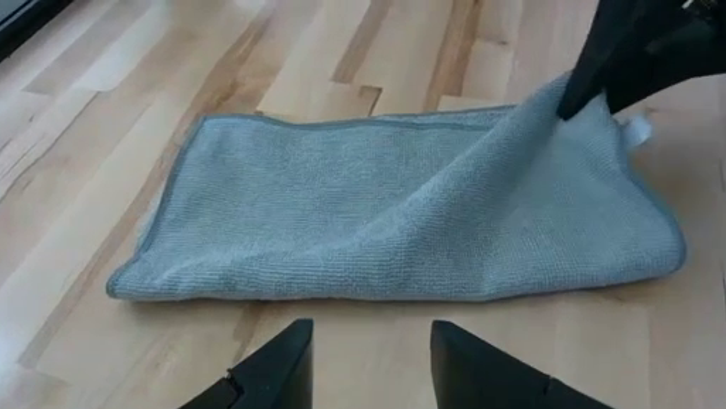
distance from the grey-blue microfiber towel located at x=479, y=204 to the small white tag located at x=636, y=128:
118 millimeters
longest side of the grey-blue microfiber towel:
295 millimeters
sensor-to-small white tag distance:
286 millimeters
